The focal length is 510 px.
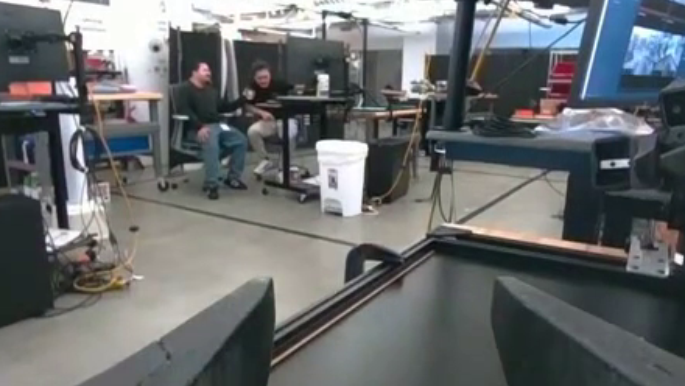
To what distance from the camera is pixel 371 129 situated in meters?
5.053

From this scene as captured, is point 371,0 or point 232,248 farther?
point 371,0

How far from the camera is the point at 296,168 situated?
5.266 metres

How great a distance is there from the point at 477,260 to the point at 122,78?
5.354 m

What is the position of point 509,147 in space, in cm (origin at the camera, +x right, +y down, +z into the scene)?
(37.7, -10.3, 114.5)

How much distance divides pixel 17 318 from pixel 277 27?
456.0 cm

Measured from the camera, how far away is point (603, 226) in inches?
41.83

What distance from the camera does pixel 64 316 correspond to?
2450 millimetres

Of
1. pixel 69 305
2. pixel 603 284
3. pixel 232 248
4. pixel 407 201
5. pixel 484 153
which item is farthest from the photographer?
pixel 407 201

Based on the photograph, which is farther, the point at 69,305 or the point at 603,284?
the point at 69,305

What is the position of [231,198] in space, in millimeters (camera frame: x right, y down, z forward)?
(-1085, 56, 4911)

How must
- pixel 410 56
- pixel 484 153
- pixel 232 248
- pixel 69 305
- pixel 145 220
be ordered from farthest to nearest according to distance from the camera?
pixel 410 56
pixel 145 220
pixel 232 248
pixel 69 305
pixel 484 153

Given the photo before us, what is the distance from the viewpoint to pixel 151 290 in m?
2.788

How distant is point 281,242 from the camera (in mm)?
3629

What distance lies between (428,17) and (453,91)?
16.141 ft

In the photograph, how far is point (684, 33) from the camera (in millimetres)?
1073

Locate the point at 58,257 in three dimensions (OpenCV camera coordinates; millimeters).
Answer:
(-1724, 392, 3017)

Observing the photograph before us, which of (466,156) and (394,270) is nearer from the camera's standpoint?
(394,270)

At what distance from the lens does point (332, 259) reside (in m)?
3.305

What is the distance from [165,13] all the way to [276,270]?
3979 millimetres

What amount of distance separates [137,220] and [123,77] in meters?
1.993

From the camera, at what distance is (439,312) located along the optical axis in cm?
59.1

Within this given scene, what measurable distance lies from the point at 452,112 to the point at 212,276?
2.128m
